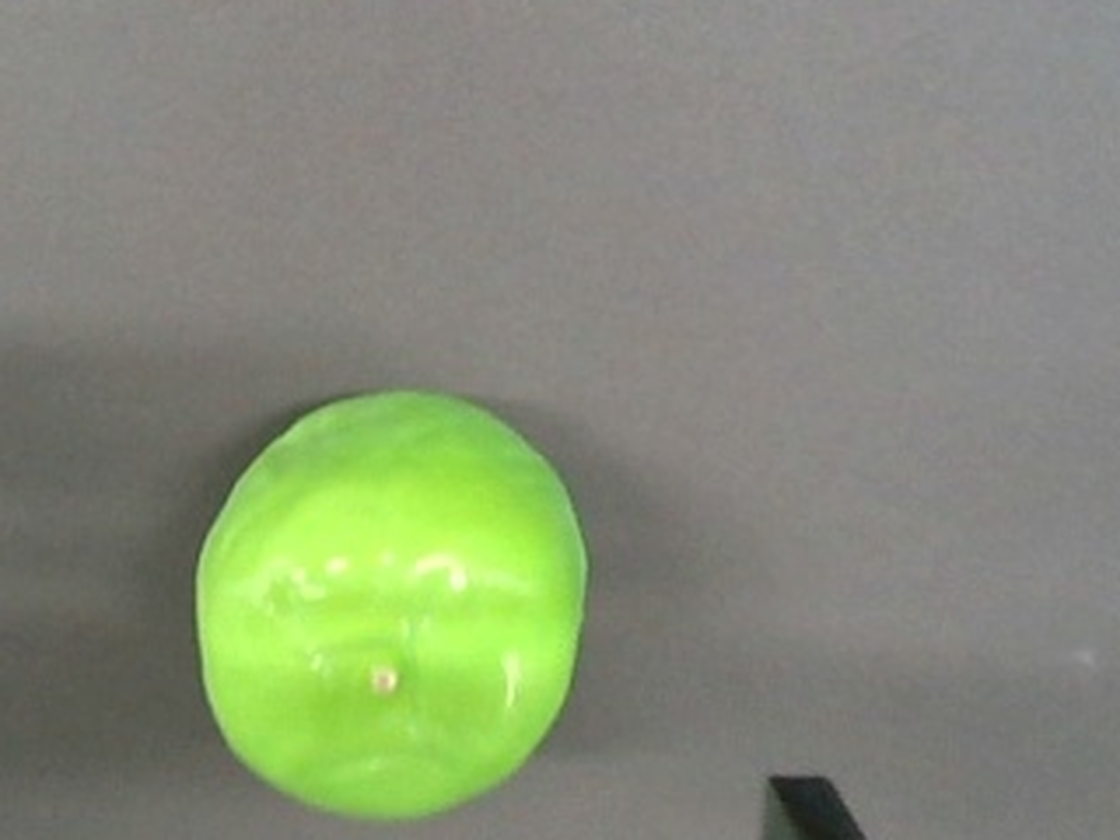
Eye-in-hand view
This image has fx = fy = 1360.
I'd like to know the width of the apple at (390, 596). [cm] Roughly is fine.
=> Somewhere near 7 centimetres.
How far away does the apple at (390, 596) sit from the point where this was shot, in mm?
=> About 236 millimetres.
